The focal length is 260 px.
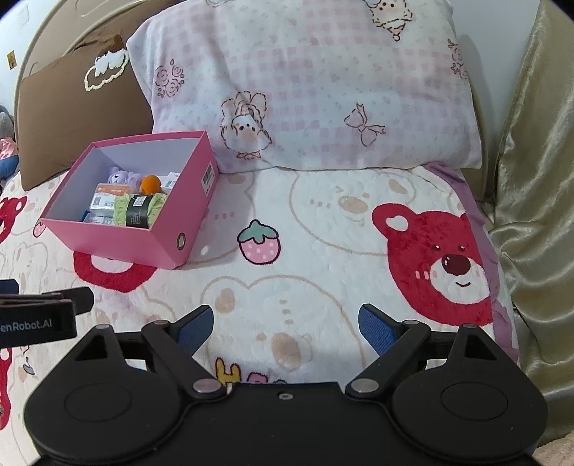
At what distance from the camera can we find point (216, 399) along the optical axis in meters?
0.053

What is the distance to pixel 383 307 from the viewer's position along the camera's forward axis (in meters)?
0.324

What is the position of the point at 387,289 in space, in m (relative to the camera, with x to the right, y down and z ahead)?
(0.136, 0.055, 0.337)

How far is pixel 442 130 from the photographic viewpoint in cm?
38.5

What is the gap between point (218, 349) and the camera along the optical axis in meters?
0.301

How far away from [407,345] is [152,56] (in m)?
0.579

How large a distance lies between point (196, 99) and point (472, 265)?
548mm

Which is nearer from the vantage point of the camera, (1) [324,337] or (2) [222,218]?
(1) [324,337]

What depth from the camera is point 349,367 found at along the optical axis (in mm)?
280

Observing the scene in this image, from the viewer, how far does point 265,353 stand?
296 millimetres

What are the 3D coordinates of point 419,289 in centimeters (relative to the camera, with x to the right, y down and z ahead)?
(18.3, 5.7, 33.1)

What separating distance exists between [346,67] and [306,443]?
48.2 cm

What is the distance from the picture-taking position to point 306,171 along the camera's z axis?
46.7 cm

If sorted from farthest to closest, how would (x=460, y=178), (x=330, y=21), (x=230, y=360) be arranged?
(x=460, y=178)
(x=330, y=21)
(x=230, y=360)

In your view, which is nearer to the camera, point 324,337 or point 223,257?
point 324,337

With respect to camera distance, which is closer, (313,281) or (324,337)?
(324,337)

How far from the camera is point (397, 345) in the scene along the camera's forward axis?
0.245 feet

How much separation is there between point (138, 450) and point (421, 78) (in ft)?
1.726

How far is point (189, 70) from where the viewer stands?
1.254 feet

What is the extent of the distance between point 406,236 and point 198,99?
43.0 centimetres

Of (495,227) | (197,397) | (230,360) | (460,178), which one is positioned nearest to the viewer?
(197,397)

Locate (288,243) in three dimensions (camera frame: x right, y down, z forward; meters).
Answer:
(0.005, -0.006, 0.391)

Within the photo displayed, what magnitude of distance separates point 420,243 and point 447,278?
0.223ft
